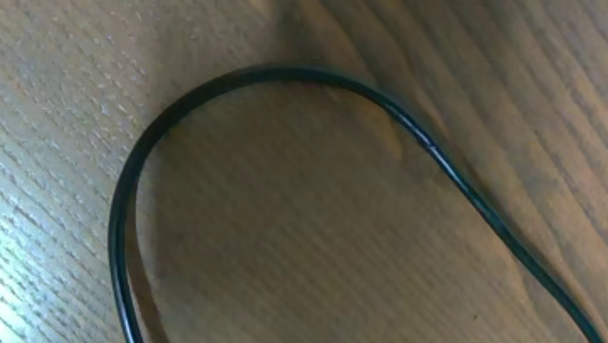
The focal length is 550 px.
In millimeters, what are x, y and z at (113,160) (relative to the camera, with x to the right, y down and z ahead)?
(-56, -3, 155)

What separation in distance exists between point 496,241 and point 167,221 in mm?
115

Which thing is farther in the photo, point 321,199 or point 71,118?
point 321,199

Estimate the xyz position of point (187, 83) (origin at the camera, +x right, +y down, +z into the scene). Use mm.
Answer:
(-35, -26, 160)

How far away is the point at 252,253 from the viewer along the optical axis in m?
0.170

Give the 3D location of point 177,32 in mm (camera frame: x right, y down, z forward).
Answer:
(-37, -40, 158)

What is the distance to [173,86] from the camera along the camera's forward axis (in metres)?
0.159

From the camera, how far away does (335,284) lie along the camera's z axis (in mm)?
180

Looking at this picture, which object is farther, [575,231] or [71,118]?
[575,231]

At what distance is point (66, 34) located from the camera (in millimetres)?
148

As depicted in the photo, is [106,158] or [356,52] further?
[356,52]

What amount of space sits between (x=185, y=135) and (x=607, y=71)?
0.496 ft

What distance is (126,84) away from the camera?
154 millimetres

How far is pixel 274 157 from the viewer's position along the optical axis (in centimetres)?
17.0

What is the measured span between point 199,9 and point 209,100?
26 mm

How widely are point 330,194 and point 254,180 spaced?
25 millimetres

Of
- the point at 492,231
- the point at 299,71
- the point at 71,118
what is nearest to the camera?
the point at 71,118

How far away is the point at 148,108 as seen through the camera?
15.7 cm

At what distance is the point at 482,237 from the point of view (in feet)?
0.645

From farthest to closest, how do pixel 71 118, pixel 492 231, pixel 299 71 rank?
pixel 492 231, pixel 299 71, pixel 71 118

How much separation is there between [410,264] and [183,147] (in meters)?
0.086

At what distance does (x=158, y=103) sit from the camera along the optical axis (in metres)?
0.158

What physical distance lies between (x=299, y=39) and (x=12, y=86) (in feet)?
0.277
